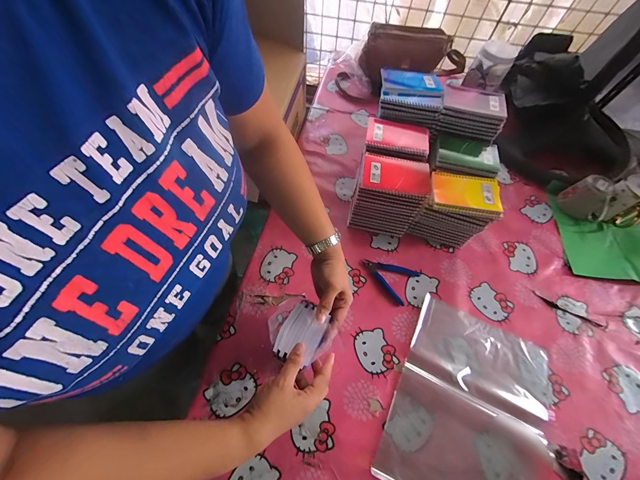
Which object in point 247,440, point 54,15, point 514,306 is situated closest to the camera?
point 54,15

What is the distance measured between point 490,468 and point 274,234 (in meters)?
0.57

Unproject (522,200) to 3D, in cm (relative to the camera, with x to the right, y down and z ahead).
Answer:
(52.5, -10.3, 71.8)

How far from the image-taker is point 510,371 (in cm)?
52.6

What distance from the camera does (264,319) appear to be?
1.822ft

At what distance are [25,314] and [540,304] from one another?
77.1cm

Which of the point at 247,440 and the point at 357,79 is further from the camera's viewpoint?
the point at 357,79

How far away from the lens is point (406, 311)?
0.58m

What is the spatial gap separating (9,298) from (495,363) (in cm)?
66.4

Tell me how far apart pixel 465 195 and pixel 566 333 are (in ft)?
1.14

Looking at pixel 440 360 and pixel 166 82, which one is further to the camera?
pixel 440 360

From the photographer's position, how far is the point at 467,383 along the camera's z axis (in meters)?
0.51

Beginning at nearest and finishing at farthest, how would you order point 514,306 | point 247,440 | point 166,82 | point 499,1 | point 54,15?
point 54,15 < point 166,82 < point 247,440 < point 514,306 < point 499,1

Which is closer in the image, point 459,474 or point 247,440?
point 247,440

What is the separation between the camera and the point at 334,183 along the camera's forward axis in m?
0.72

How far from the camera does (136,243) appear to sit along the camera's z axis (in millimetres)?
200

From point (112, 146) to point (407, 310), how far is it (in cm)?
55.0

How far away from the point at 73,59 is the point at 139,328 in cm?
17.7

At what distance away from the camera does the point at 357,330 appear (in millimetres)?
552

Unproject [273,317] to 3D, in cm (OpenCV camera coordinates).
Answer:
(-9.3, 15.6, 55.7)

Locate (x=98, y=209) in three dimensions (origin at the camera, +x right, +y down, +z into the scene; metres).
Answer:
(-0.141, -0.020, 0.176)

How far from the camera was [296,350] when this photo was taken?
38.5cm

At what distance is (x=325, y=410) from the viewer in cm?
48.5
